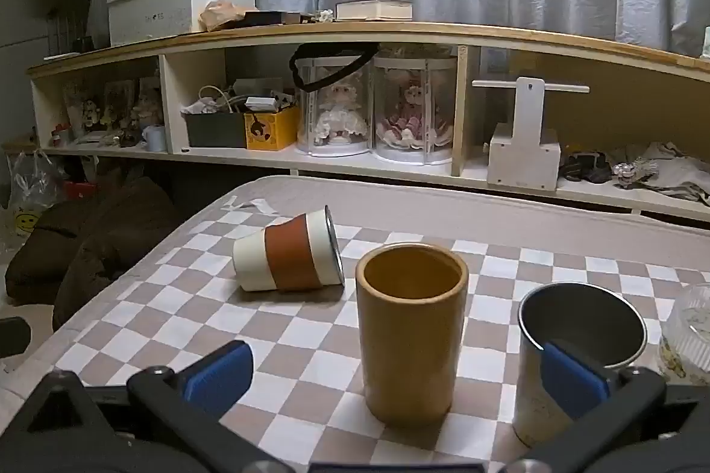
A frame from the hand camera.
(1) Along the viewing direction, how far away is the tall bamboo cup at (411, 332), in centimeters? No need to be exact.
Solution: 27cm
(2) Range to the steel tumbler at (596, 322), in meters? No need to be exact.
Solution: 0.29m
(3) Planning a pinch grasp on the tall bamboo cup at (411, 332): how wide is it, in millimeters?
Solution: 67mm
